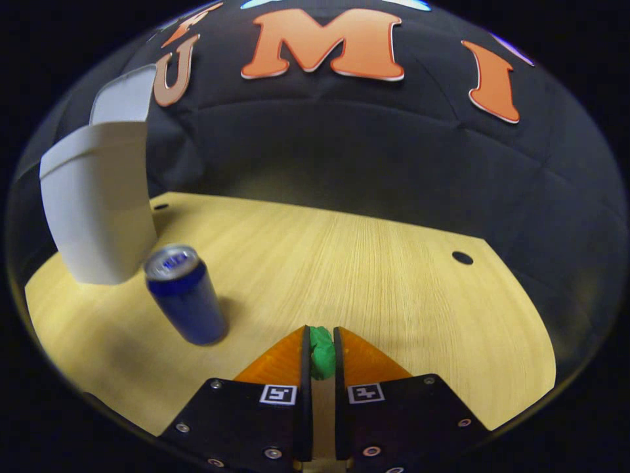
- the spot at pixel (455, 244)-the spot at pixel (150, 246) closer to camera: the spot at pixel (150, 246)
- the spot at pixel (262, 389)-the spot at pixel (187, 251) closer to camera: the spot at pixel (262, 389)
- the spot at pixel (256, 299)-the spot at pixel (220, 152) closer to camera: the spot at pixel (256, 299)
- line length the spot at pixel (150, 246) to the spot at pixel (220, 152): 33 centimeters
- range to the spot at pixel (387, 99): 32 centimeters
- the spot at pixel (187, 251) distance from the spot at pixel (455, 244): 53 centimeters
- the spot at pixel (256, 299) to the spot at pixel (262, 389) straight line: 19 centimeters
